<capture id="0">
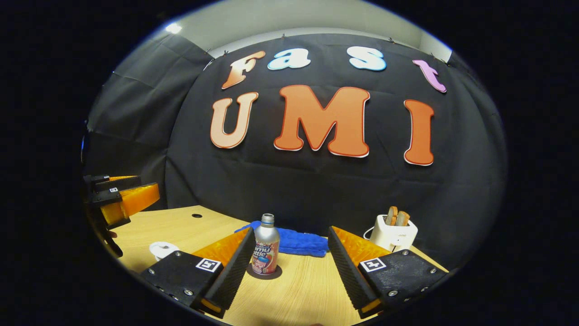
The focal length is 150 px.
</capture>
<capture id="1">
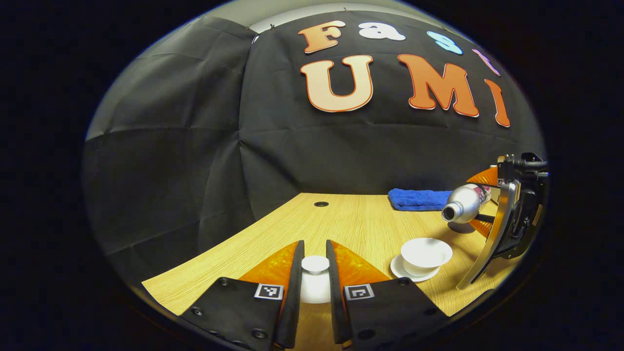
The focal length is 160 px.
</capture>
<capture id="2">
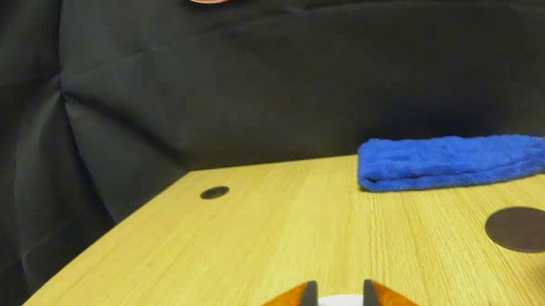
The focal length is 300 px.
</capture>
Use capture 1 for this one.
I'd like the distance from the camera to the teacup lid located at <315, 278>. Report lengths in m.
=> approximately 0.088 m
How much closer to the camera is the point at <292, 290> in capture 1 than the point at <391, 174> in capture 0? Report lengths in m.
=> 0.342 m
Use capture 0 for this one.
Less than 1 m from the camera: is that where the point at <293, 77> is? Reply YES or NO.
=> YES
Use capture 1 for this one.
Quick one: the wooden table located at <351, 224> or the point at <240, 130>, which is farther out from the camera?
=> the point at <240, 130>
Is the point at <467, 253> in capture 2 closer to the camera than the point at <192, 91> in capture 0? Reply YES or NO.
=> YES
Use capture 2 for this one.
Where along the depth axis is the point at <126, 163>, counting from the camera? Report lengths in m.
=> approximately 0.684 m
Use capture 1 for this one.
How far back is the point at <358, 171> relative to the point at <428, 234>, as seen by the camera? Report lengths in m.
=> approximately 0.352 m
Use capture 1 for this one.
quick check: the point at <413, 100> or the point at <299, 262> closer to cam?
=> the point at <299, 262>
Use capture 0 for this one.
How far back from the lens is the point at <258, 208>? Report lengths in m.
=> approximately 0.585 m
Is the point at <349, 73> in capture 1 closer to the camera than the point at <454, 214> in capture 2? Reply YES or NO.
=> NO
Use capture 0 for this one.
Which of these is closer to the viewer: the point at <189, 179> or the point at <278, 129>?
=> the point at <278, 129>
